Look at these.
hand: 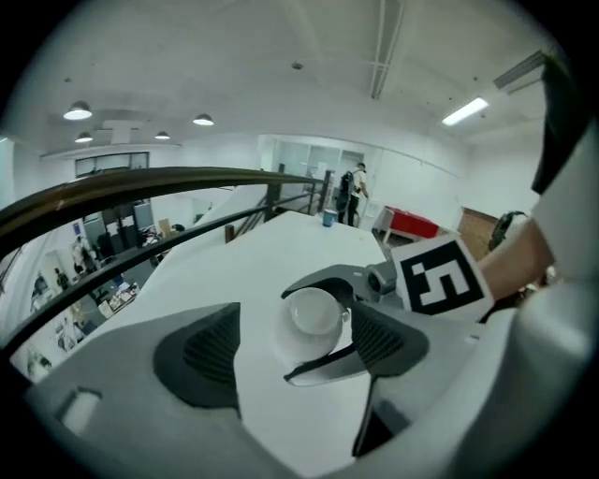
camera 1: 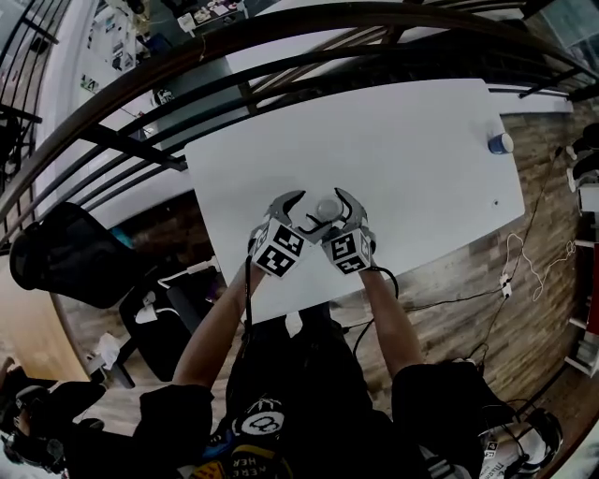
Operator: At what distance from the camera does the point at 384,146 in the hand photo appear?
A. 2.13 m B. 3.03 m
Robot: B
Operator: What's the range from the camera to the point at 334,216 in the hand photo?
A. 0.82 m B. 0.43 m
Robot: A
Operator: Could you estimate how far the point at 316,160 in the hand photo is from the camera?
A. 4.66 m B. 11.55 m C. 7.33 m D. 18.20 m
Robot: A
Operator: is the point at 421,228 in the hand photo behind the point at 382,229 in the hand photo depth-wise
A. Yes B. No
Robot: B
